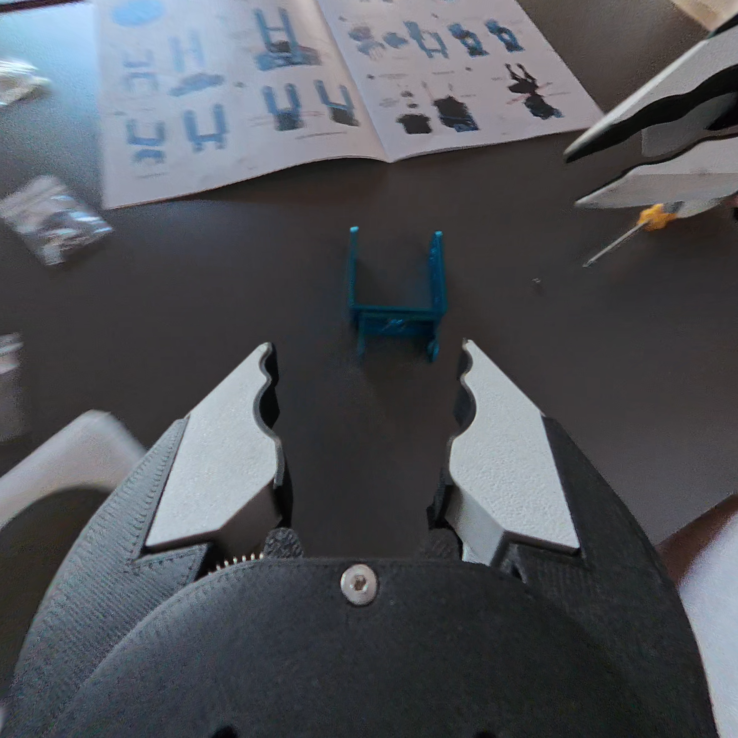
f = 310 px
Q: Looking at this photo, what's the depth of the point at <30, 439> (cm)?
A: 16.3cm.
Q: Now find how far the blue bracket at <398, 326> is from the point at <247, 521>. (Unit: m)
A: 0.143m.
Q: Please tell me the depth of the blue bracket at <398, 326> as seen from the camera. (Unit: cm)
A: 18.9cm.
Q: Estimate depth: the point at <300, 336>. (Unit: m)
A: 0.192m.
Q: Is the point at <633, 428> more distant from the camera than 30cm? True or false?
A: False.
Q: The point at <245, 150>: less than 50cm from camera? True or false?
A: True.
